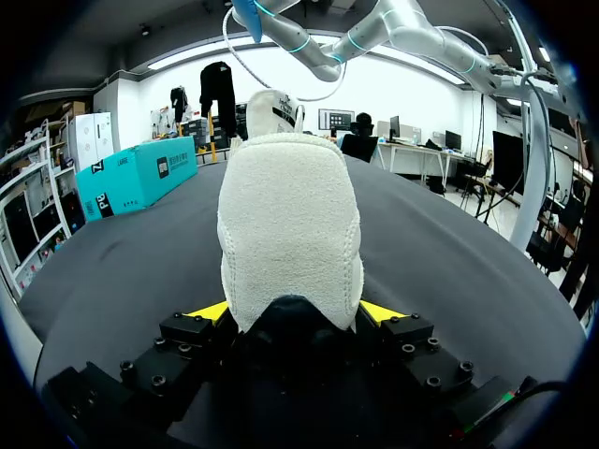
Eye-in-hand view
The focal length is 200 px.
Report the depth value at point 284,168.
6.4 cm
Need the closer of point 426,200 and point 331,316 to the camera.
point 331,316
Depth of point 390,162 from the viewer?
300.2 cm
Which object has the greater depth, point 190,284 or point 241,201?
point 190,284
Compute the norm of the vector from point 241,201 to point 426,200.
39.3 cm
what is distance of point 355,270 to the camera
7.4 cm
From point 331,316, how far is point 390,162?
353.7 cm
Could you work out the distance between point 355,270 and point 190,284?
15.8 cm
